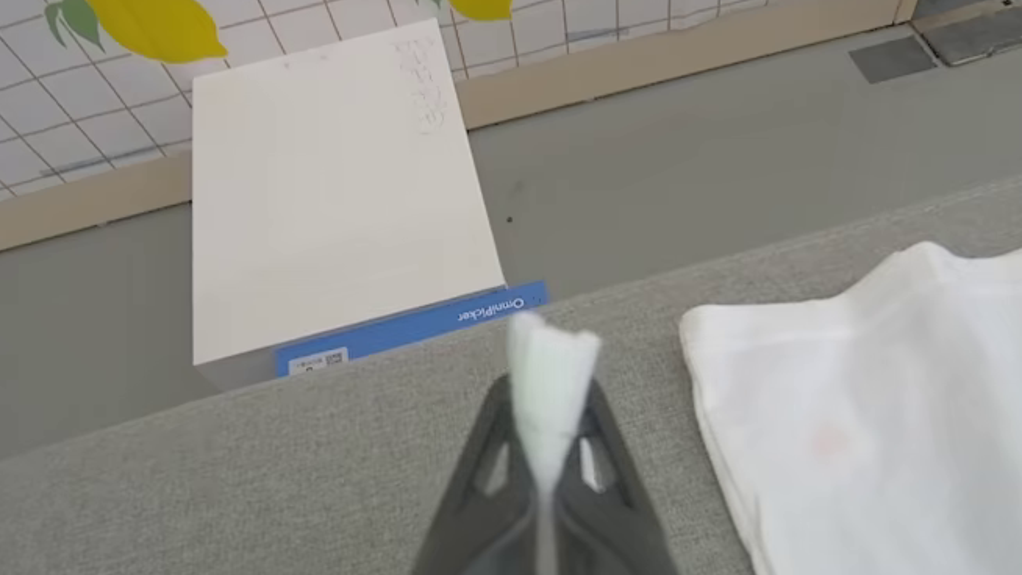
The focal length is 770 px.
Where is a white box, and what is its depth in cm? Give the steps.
Position in the image: (341, 224)
Opposite edges: (193, 238), (472, 165)
Size in pixels = √((472 - 193)² + (238 - 165)²) = 288 px
Real size ≈ 22.1 cm
Depth = focal length × real size / size in pixels = 770 × 22.1 / 288 = 59.1 cm
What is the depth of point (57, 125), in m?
0.674
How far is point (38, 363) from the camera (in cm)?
73.0
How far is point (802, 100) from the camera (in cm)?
76.0
